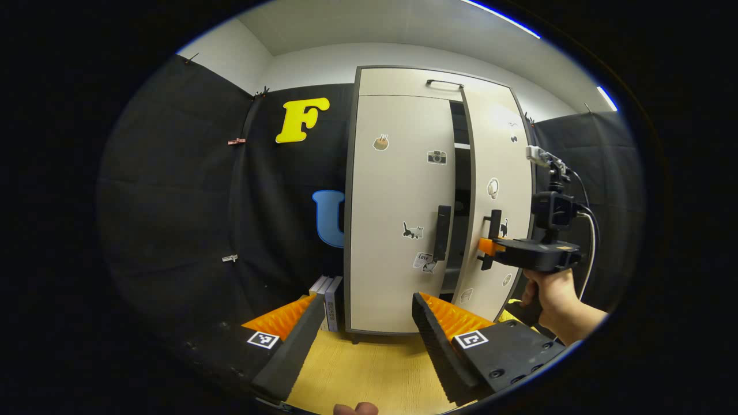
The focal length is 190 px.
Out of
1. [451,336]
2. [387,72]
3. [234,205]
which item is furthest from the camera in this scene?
[234,205]

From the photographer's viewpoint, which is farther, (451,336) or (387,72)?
(387,72)

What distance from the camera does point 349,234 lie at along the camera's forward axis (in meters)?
0.459

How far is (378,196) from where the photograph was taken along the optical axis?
1.463 ft

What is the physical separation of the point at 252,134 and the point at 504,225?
1.161 meters

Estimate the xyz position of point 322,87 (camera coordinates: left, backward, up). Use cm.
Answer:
(28.6, -79.8, 79.0)

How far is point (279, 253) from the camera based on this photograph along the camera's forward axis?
886mm

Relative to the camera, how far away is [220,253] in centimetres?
63.5

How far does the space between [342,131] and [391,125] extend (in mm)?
495

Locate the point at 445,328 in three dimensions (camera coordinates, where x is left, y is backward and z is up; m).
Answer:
(-0.043, -0.084, -0.080)

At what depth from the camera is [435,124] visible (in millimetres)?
415

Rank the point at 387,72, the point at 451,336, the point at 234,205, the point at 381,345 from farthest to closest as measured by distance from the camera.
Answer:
the point at 234,205, the point at 381,345, the point at 387,72, the point at 451,336

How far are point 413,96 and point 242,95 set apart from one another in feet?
3.044

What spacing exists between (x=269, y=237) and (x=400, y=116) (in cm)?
86.7

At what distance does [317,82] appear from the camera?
813mm

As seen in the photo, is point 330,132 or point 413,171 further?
point 330,132

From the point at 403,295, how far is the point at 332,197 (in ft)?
1.912

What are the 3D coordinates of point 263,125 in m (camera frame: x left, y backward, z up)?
(0.591, -0.775, 0.525)

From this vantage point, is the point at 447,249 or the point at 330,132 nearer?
the point at 447,249

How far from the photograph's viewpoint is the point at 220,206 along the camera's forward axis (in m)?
0.654

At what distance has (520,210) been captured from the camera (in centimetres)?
38.4

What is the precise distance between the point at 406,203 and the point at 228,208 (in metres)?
0.830

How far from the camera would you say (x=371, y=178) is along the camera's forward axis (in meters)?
0.442
